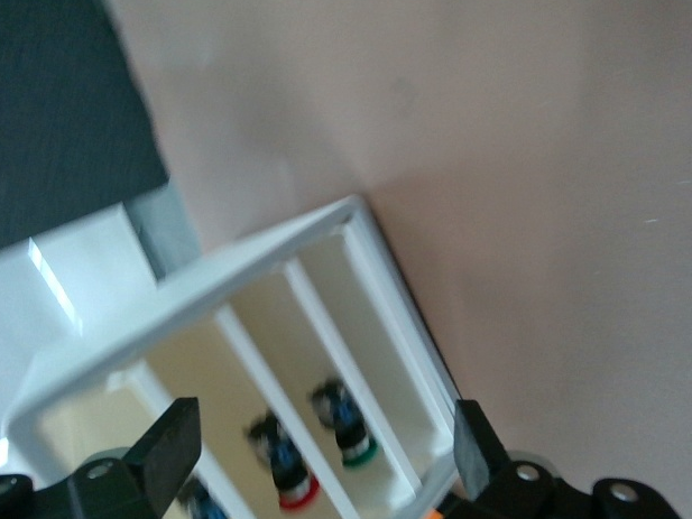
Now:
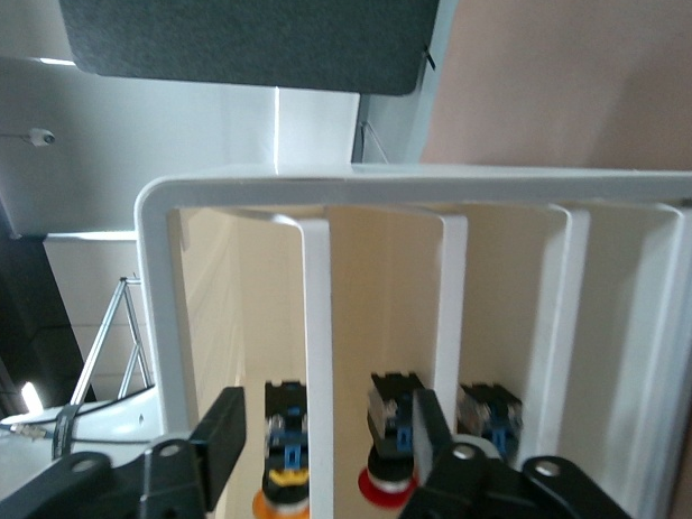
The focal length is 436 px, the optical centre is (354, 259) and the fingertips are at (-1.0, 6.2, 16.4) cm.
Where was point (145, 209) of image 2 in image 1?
[13, 435]
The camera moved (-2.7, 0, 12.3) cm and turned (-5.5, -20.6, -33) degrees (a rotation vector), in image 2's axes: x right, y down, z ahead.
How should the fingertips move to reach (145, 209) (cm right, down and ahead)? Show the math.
In image 1: (13, 435)
Lens distortion: small
Corrected for the turn = (13, 435) rotated by (5.5, 20.6, 33) degrees = (194, 231)
Parallax in x = 194 − 145 = 49 px
Pixels from centre = 194 − 354 = -160 px
Depth = (focal length × move right − pixels from centre × move ahead) / parallax = (436 × (-2.7) − (-160) × 12.3) / 49 = (-1177.2 − (-1968)) / 49 = 790.8 / 49 = 16.1 cm
Right of the camera = (x − centre x) × depth / focal length = (145 − 354) × 16.1 / 436 = -7.7 cm
Down from the camera = (y − centre y) × depth / focal length = (209 − 259) × 16.1 / 436 = -1.8 cm
From the fingertips = (right, down, depth) − fingertips = (-7.7, -1.8, 16.1) − (-1.0, 6.2, 16.4) = (-6.7, -8.0, -0.3) cm
If I closed now, would that point be between the fingertips? no
